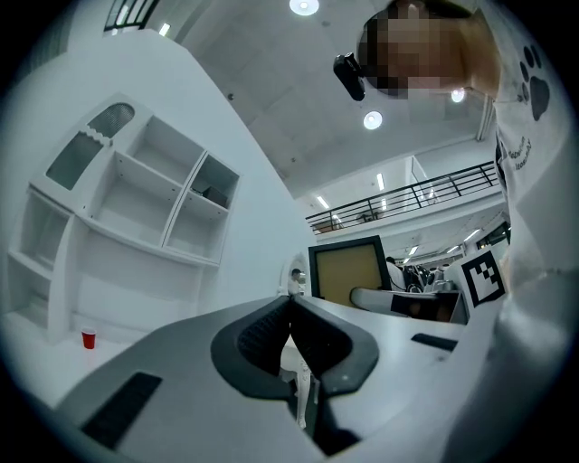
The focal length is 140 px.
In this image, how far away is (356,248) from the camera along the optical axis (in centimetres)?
20.2

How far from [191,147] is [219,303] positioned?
1.092m

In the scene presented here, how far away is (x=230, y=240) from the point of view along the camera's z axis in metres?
1.075

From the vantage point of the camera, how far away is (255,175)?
156.6cm

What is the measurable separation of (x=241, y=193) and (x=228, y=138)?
67.1 cm

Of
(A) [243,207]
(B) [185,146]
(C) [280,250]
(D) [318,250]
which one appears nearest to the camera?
(D) [318,250]

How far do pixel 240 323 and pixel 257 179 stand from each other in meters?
1.707

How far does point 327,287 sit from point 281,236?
151.9 centimetres

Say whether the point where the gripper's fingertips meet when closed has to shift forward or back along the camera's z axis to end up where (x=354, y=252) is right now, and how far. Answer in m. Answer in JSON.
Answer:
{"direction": "forward", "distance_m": 0.091}

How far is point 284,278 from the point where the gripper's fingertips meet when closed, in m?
1.454

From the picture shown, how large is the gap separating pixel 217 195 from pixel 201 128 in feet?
2.721

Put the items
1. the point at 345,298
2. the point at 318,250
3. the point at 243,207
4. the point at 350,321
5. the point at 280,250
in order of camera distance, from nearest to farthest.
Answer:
the point at 350,321
the point at 345,298
the point at 318,250
the point at 243,207
the point at 280,250

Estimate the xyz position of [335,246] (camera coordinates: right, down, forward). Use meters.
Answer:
(0.074, 0.027, 0.219)

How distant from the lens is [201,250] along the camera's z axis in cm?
85.6

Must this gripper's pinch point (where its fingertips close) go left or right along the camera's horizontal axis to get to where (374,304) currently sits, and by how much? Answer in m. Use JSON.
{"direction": "right", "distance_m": 0.102}

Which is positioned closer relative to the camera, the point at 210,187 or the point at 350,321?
the point at 350,321

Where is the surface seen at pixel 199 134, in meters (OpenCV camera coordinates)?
(-0.824, -0.873, 0.950)

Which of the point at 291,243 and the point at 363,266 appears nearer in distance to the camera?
the point at 363,266

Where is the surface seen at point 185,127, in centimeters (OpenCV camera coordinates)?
(-89.1, -87.6, 82.9)

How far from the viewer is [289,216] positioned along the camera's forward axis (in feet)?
6.635

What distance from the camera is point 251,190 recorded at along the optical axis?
1.440 m

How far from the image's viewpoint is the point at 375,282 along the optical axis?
17.1 cm

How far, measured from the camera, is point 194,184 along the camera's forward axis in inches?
34.15

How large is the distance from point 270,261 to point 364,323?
142.3 cm

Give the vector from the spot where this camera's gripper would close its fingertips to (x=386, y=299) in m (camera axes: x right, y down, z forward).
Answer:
(0.115, 0.035, 0.033)

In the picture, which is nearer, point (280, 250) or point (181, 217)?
point (181, 217)

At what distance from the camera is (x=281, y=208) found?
1.890m
